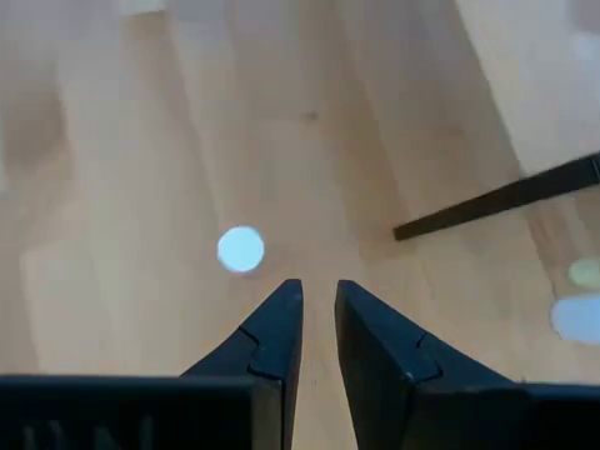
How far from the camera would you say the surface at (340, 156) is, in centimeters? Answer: 32.2 cm.
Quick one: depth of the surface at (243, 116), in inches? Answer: 12.5 in.
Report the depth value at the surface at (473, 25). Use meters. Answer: 0.187 m.
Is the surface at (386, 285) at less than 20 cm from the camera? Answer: No.
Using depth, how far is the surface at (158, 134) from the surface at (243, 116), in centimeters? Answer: 6.7 cm.
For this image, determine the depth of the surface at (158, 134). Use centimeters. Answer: 30.6 cm.
